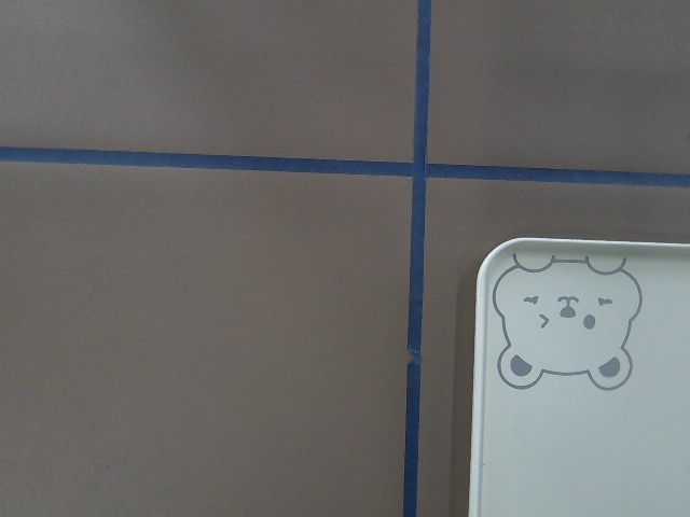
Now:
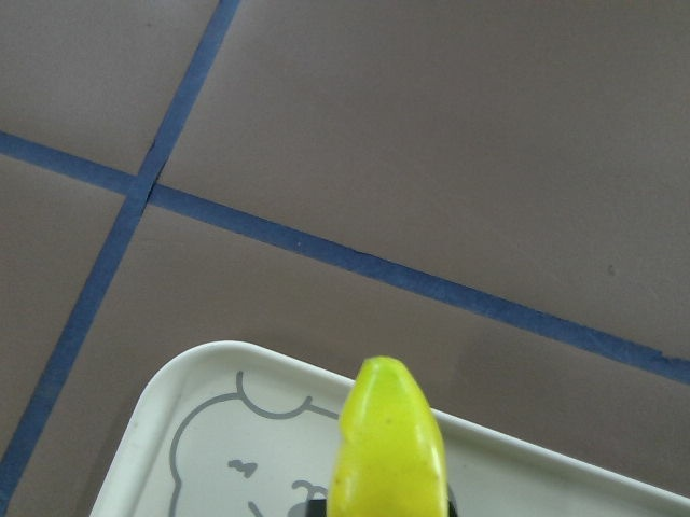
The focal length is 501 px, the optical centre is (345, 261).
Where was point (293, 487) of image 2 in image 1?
[559, 301]
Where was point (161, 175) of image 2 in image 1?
[427, 157]
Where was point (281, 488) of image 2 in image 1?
[553, 303]
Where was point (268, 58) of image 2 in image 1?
[462, 61]
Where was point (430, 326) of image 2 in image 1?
[603, 200]
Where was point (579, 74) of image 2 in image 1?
[650, 18]
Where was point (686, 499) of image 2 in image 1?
out of view
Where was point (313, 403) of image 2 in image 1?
[555, 258]
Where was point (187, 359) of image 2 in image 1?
[491, 257]
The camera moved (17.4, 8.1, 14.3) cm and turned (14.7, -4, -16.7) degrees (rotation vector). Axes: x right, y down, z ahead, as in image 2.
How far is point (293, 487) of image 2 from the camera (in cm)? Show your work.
In image 1: (559, 301)
Lens distortion: small
Without the rotation = (559, 301) rotated by (-14.7, 4, 16.7) degrees = (576, 512)
Shift in x = 576 - 293 = 283 px
Pixels from centre = 576 - 345 = 231 px
Depth = (focal length × move right - pixels from centre × move ahead) / shift = (501 × 17.4 - 231 × 14.3) / 283 = (8717.4 - 3303.3) / 283 = 5414.1 / 283 = 19.1 cm
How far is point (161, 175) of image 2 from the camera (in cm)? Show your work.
In image 1: (427, 157)
Lens distortion: small
Without the rotation = (427, 157) rotated by (-14.7, 4, 16.7) degrees = (470, 318)
Shift in x = 470 - 161 = 309 px
Pixels from centre = 470 - 345 = 125 px
Depth = (focal length × move right - pixels from centre × move ahead) / shift = (501 × 17.4 - 125 × 14.3) / 309 = (8717.4 - 1787.5) / 309 = 6929.9 / 309 = 22.4 cm
